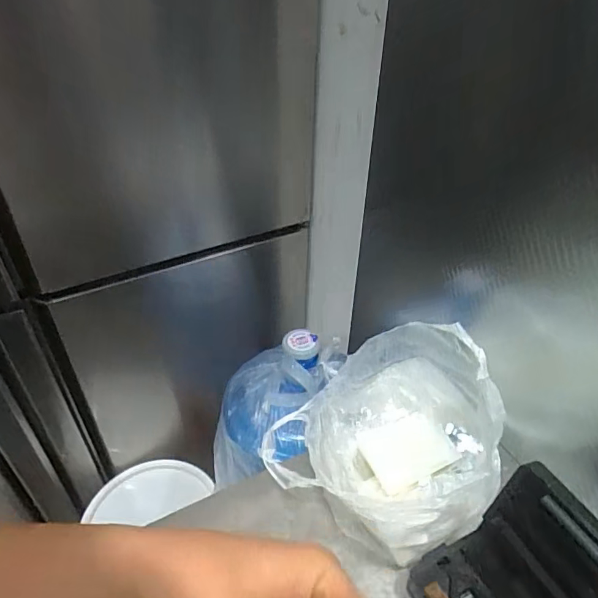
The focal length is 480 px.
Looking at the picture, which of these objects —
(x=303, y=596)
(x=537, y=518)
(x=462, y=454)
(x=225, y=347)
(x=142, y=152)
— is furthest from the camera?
(x=225, y=347)

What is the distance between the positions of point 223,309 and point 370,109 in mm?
625

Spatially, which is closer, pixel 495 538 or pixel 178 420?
pixel 495 538

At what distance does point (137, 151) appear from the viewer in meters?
1.090

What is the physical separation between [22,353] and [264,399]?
419 mm

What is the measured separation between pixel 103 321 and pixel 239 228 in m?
0.415

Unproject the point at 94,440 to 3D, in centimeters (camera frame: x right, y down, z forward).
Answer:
(-42.2, 29.1, 98.0)

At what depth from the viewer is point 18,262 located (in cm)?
74.5

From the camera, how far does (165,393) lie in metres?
1.278

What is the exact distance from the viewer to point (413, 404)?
24.89 inches

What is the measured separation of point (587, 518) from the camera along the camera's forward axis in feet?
1.399

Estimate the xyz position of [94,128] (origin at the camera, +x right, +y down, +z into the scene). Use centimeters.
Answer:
(-46.8, -38.8, 108.7)

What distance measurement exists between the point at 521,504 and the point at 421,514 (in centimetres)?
9.7

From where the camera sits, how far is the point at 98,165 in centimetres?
112.5

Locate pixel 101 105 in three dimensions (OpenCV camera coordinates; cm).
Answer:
(-41.8, -41.0, 100.6)

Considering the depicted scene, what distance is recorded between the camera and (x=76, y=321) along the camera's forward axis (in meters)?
1.182

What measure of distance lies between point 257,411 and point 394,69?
528 millimetres

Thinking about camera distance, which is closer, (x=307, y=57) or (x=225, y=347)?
(x=307, y=57)

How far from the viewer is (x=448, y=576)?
0.497m

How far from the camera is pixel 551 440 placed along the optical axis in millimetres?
658

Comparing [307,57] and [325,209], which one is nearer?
[307,57]

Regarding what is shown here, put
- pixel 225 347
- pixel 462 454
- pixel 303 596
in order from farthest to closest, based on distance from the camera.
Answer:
1. pixel 225 347
2. pixel 462 454
3. pixel 303 596

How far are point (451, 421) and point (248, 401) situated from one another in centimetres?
32.9
